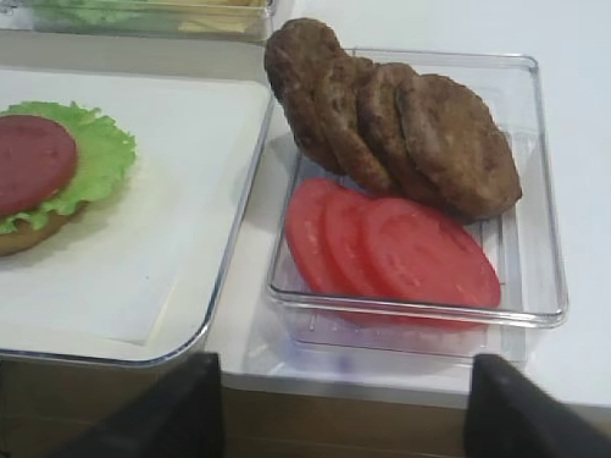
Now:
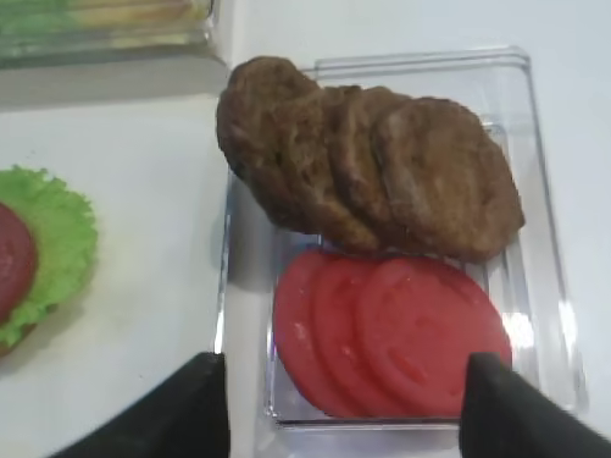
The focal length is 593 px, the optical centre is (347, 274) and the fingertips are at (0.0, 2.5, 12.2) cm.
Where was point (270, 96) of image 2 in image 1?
[313, 47]
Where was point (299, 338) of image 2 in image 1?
[307, 233]
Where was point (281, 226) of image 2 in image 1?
[304, 151]
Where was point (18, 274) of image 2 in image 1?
[57, 173]
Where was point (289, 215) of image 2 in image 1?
[313, 141]
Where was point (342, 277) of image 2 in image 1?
[352, 202]
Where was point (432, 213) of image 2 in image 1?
[441, 152]
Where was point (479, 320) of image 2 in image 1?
[473, 265]
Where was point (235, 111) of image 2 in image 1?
[284, 41]
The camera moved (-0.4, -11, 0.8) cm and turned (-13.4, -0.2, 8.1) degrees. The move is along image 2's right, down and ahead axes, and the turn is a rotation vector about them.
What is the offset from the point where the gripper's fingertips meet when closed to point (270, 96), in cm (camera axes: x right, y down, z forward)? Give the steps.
Match in image 1: (313, 47)
Lens distortion: small
Corrected for the turn = (313, 47) rotated by (13.4, 0.2, -8.1) degrees = (264, -122)
Disparity in y = -122 - 96 = -218 px
Pixels from centre = -122 - 274 = -396 px
Depth = (focal length · move down - pixels from centre · move ahead) / disparity = (593 · (-11) - (-396) · 0.8) / (-218) = (-6523 - (-316.8)) / (-218) = -6206.2 / (-218) = 28.5 cm
Right of the camera = (x - centre x) · depth / focal length = (270 - 347) · 28.5 / 593 = -3.7 cm
Down from the camera = (y - centre y) · depth / focal length = (96 - 274) · 28.5 / 593 = -8.6 cm
From the fingertips = (right, down, depth) - fingertips = (-3.7, -8.6, 28.5) - (0.0, 2.5, 12.2) = (-3.7, -11.1, 16.3) cm
Would the fingertips close on that exact spot? no
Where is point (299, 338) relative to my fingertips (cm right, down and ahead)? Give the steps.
Match in image 1: (307, 233)
Lens distortion: small
Corrected for the turn = (307, 233) rotated by (13.4, 0.2, -8.1) degrees = (292, 96)
Disparity in y = 96 - 338 = -242 px
Pixels from centre = 96 - 274 = -178 px
Depth = (focal length · move down - pixels from centre · move ahead) / disparity = (593 · (-11) - (-178) · 0.8) / (-242) = (-6523 - (-142.4)) / (-242) = -6380.6 / (-242) = 26.4 cm
Right of the camera = (x - centre x) · depth / focal length = (299 - 347) · 26.4 / 593 = -2.1 cm
Down from the camera = (y - centre y) · depth / focal length = (338 - 274) · 26.4 / 593 = 2.8 cm
From the fingertips = (right, down, depth) - fingertips = (-2.1, 2.8, 26.4) - (0.0, 2.5, 12.2) = (-2.1, 0.3, 14.2) cm
Would the fingertips close on that exact spot? no
